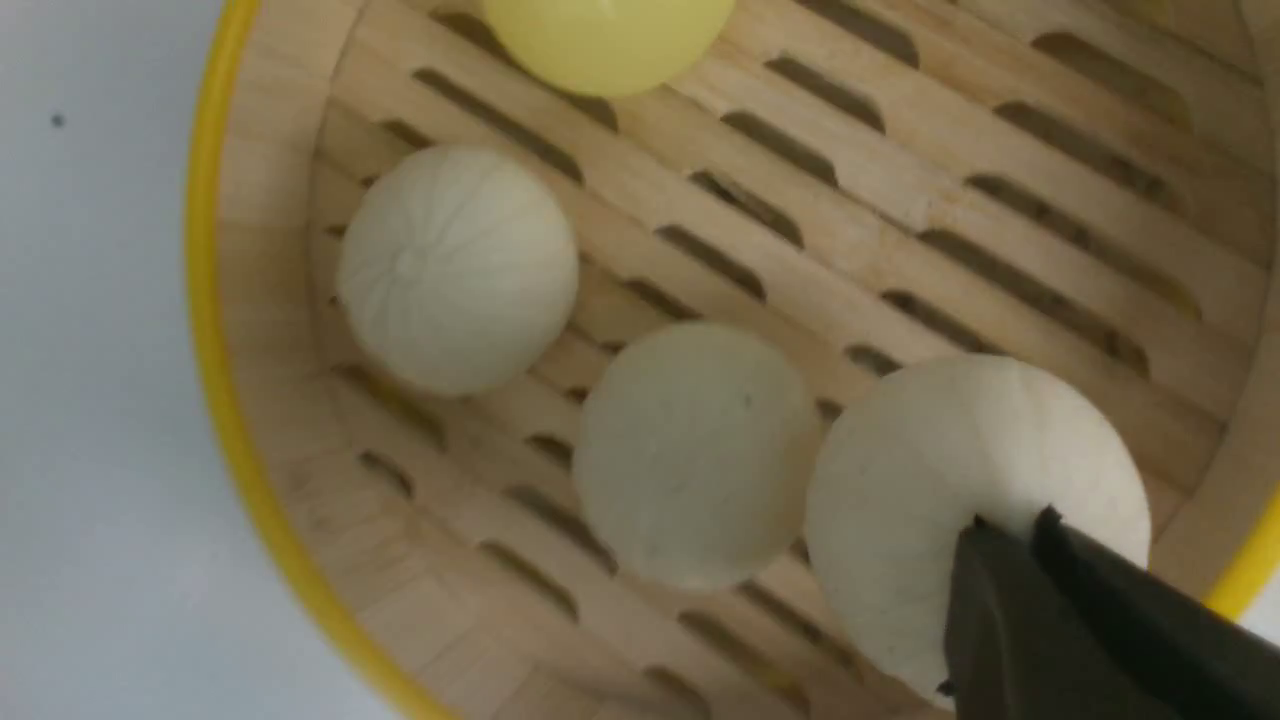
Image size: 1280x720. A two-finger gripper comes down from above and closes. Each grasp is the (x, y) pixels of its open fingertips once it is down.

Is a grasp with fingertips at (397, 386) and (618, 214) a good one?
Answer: Yes

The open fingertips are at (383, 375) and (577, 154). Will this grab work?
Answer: Yes

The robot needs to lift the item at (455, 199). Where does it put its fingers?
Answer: [[455, 441], [512, 111]]

